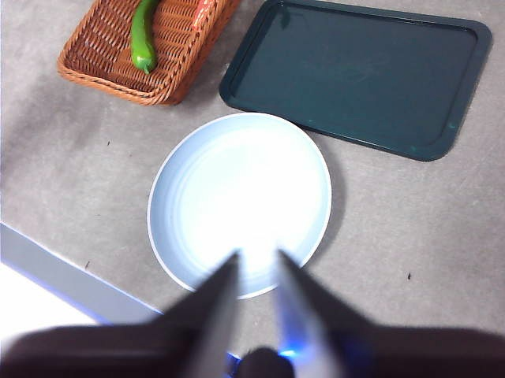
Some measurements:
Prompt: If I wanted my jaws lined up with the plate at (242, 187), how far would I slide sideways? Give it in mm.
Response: Left 17 mm.

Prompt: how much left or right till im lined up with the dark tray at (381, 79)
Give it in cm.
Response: Right 13.2 cm.

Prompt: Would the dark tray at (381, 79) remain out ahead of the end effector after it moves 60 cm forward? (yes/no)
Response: No.

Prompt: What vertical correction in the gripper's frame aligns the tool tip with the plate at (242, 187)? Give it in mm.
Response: Down 69 mm.

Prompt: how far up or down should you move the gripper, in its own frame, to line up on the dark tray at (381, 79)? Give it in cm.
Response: Up 4.3 cm.

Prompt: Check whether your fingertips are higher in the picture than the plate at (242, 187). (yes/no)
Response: No.

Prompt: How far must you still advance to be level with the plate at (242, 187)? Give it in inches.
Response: Roughly 10.0 in.

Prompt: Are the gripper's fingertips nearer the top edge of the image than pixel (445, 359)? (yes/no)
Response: Yes.

